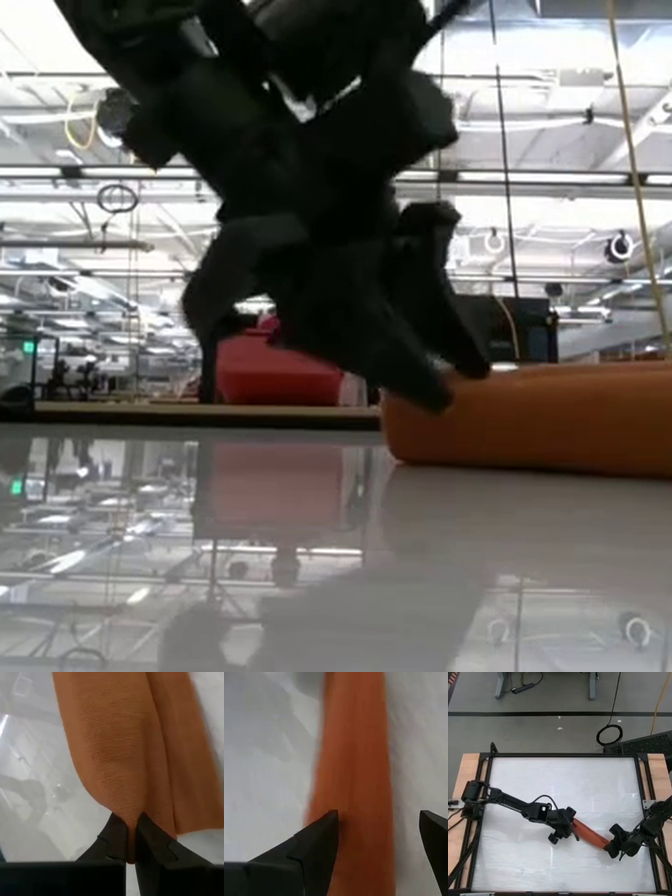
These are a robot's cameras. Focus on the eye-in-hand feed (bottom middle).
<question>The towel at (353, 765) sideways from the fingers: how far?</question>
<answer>Left by 1.9 cm.</answer>
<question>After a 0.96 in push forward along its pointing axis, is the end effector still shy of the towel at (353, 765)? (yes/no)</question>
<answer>Yes.</answer>
